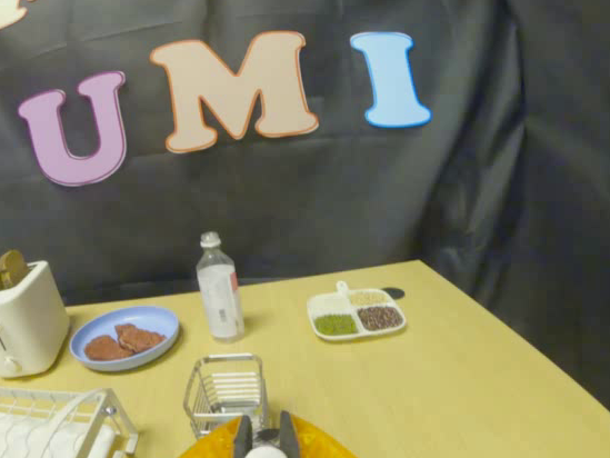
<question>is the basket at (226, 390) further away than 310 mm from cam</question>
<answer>Yep.</answer>
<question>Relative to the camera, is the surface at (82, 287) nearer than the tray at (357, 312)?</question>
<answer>Nope.</answer>
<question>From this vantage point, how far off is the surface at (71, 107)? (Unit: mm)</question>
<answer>Approximately 741 mm.</answer>
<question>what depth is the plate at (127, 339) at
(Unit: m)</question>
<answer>Approximately 0.556 m.</answer>
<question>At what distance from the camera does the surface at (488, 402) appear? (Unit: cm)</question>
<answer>Approximately 37.7 cm.</answer>
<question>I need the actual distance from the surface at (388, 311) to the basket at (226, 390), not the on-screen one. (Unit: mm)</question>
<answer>Approximately 322 mm.</answer>
